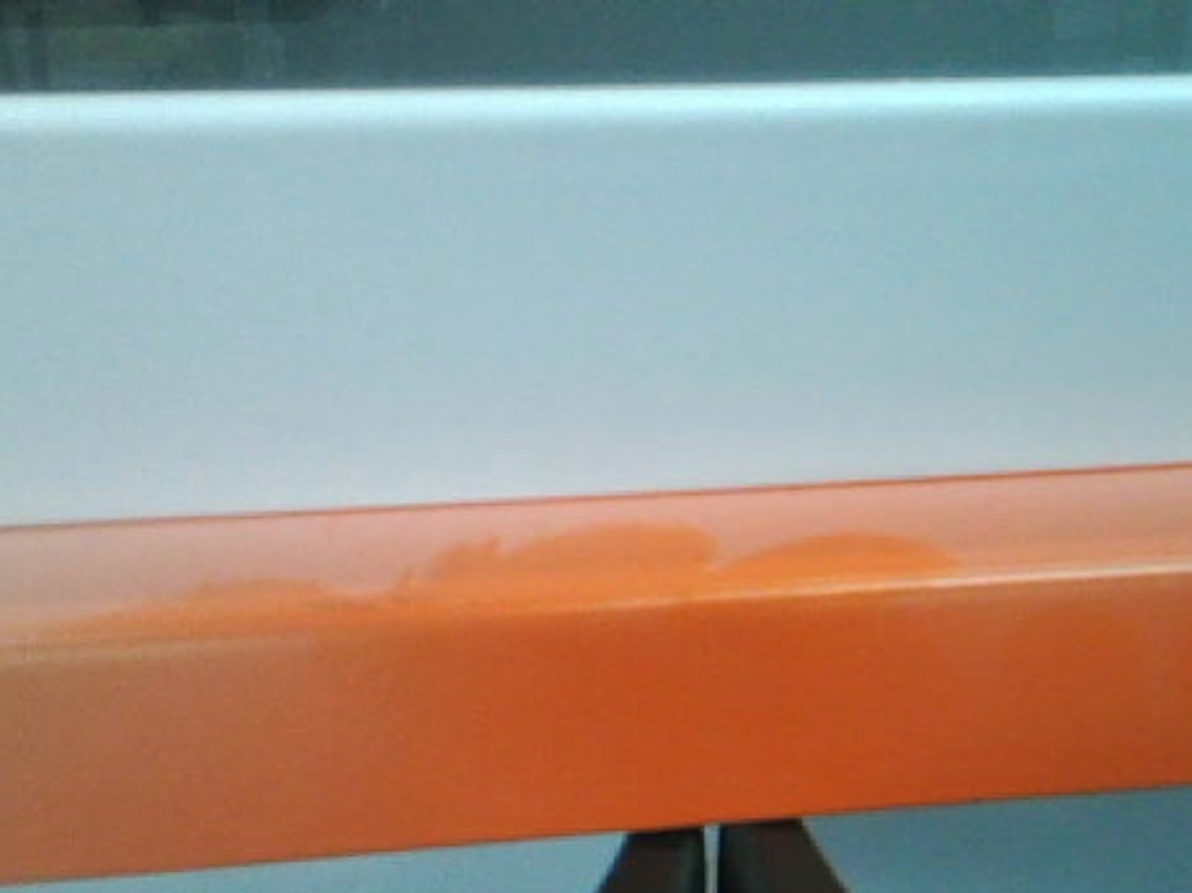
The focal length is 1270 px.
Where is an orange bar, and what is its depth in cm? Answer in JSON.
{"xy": [153, 695], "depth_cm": 10.1}
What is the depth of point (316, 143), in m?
0.112
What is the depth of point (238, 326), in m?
0.118
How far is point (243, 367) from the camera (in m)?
0.118
